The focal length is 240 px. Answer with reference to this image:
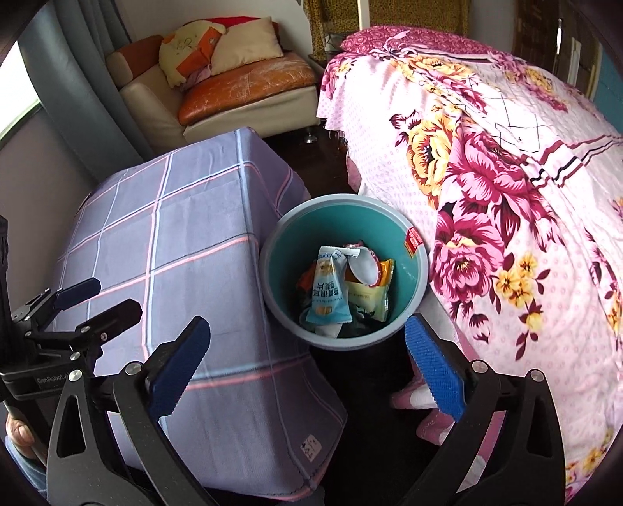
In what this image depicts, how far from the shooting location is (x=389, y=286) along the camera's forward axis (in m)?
0.437

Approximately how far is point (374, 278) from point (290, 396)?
0.742 feet

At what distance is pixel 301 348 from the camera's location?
0.413 meters

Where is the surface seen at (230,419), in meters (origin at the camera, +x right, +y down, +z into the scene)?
(-0.077, 0.168, 0.187)

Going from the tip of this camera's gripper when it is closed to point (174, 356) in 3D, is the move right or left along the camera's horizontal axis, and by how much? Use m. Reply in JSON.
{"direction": "left", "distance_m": 0.051}

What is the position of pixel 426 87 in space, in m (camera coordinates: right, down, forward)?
(0.202, -0.279, 0.300)

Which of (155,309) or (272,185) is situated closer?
(155,309)

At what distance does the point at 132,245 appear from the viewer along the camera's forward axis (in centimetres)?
32.9

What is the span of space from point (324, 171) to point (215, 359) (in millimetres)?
1045

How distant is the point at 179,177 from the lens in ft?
1.298

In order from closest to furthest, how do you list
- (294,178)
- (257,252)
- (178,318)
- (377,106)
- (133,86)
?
(178,318), (257,252), (377,106), (294,178), (133,86)

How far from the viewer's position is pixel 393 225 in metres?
0.357

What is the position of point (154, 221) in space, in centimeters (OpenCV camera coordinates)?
(-26.0, -5.1, 34.6)

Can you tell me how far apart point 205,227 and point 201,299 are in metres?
0.107

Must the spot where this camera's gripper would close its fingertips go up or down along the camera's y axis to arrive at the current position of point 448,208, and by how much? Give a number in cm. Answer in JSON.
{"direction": "up", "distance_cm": 8.6}

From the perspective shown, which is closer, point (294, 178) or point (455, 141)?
point (455, 141)

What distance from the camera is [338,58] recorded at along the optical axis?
0.493 metres

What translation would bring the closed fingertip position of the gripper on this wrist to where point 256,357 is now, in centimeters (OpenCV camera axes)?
(-5.3, 7.0, 9.1)

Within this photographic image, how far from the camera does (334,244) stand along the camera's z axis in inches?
17.85

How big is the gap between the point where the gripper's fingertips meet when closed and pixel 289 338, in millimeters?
247

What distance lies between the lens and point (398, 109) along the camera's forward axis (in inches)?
12.18

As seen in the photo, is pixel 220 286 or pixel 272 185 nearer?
pixel 220 286

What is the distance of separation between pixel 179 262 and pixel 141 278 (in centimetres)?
7.5

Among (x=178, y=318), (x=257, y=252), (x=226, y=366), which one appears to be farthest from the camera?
(x=257, y=252)

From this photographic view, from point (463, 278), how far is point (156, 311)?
0.379 m

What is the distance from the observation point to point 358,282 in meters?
0.381

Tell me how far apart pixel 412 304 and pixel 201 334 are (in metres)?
0.251
